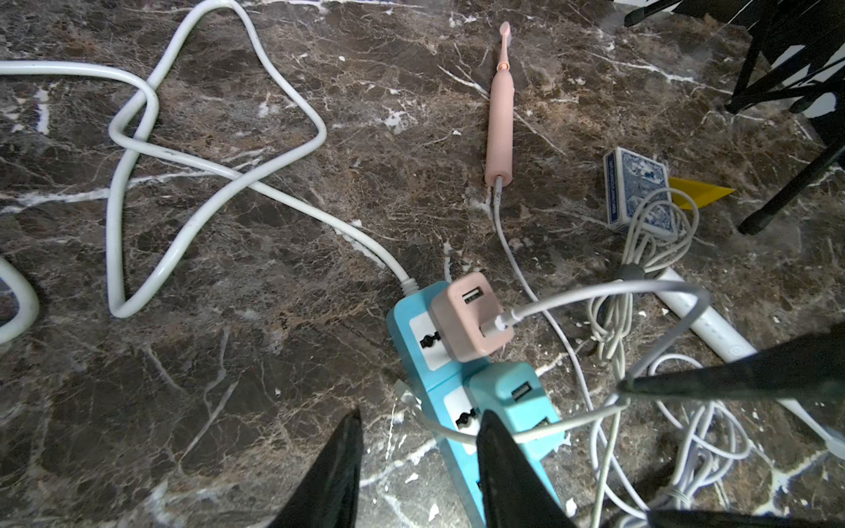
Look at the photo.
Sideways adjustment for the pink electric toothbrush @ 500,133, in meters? 0.084 m right.
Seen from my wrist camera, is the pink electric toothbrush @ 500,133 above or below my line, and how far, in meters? 0.058 m up.
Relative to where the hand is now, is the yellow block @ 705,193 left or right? Right.
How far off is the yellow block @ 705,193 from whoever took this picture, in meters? 0.312 m.
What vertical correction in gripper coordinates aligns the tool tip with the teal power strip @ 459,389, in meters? 0.068 m down.
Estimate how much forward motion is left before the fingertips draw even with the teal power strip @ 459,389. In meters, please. 0.069 m.
